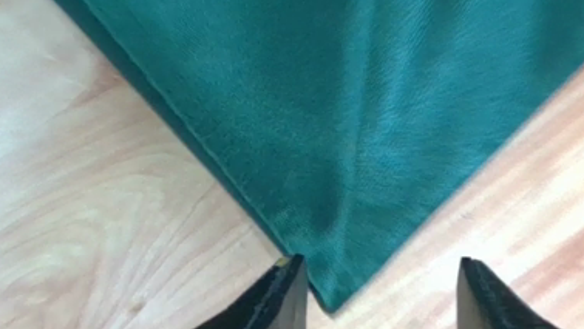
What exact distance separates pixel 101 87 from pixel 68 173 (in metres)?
0.025

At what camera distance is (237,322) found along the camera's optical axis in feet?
0.345

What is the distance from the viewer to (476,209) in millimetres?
222

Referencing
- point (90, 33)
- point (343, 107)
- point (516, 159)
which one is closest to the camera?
point (90, 33)

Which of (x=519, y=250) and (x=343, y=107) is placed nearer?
(x=343, y=107)

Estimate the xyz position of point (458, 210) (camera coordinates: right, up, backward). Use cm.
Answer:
(5.6, -1.6, -22.0)

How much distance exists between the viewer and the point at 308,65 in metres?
0.193

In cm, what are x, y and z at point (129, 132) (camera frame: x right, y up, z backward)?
(-4.3, 0.9, -18.7)

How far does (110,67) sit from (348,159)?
72 mm

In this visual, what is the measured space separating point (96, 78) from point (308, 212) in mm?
71

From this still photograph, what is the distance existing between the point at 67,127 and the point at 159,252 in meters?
0.043

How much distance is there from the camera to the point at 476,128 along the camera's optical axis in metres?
0.212

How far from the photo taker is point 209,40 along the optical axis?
185 mm

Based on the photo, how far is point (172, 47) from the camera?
0.600 feet

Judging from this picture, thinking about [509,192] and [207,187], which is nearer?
[207,187]

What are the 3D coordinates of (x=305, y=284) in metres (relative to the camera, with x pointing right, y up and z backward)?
(0.003, -0.026, -0.141)

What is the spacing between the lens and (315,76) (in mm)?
194

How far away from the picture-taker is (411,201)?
214 mm

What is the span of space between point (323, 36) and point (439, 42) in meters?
0.037

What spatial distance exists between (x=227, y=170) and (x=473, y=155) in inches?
3.16

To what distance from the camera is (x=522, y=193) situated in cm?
22.5

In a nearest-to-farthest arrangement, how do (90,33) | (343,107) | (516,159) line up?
(90,33), (343,107), (516,159)
